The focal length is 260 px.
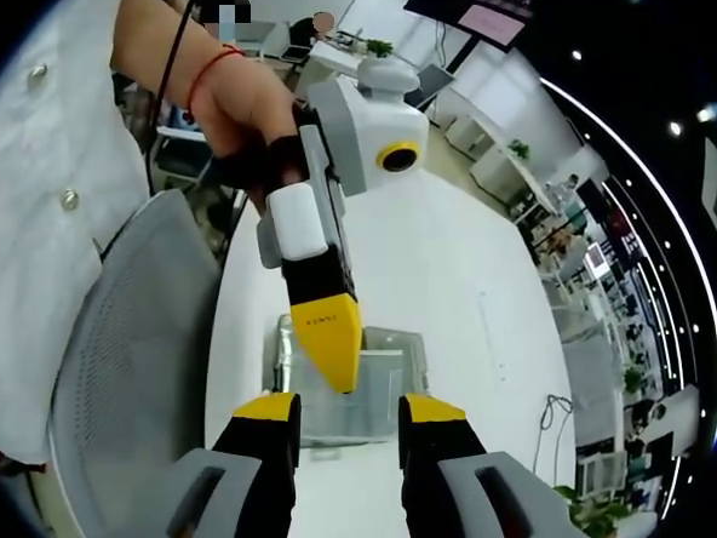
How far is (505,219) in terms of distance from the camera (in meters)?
1.086

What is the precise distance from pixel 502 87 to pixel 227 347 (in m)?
5.735

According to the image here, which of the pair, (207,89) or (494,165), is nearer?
(207,89)

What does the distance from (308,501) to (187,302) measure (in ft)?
0.945

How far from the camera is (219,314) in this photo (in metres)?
0.295

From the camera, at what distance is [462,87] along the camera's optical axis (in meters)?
3.688

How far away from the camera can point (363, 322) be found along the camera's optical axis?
0.399 metres

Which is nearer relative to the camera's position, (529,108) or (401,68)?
(401,68)

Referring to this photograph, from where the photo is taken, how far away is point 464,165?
386.9 cm

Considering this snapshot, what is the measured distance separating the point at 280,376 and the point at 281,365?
1.3 centimetres

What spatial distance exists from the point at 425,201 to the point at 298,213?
0.681 meters

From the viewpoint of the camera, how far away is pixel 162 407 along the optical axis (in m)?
0.180

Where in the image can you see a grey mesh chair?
[120,387]

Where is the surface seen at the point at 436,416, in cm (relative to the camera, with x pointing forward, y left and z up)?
(8.0, -2.9, -5.4)

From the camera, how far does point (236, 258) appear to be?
34.9cm

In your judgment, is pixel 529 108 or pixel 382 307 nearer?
pixel 382 307

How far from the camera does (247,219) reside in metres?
0.394

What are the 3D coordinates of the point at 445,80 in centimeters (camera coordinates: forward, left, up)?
(63.6, -28.6, 61.8)
